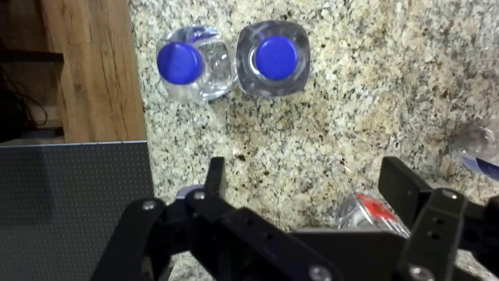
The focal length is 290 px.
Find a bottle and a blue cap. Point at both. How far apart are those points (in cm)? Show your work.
Bottle: at (273, 50), depth ≈ 19.3 cm
Blue cap: at (181, 64), depth ≈ 19.7 cm
Gap in the image plane ≈ 6.4 cm
Depth gap = 19.7 - 19.3 = 0.4 cm
Straight-line distance = √(gap in the image plane² + depth gap²) = √(6.4² + 0.4²) = 6.4 cm
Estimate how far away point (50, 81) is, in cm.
124.6
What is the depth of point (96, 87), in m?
1.240
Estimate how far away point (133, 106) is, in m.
1.251
